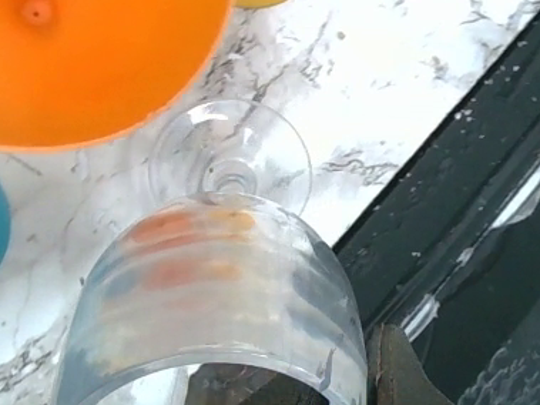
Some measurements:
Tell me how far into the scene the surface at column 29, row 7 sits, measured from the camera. approx. 225 mm
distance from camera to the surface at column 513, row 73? approx. 339 mm
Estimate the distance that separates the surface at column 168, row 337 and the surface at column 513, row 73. approx. 294 mm
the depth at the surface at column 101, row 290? approx. 131 mm
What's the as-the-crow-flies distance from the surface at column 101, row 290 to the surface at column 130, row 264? approx. 7 mm
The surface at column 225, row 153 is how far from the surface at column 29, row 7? approx. 104 mm
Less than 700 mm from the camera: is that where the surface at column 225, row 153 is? yep
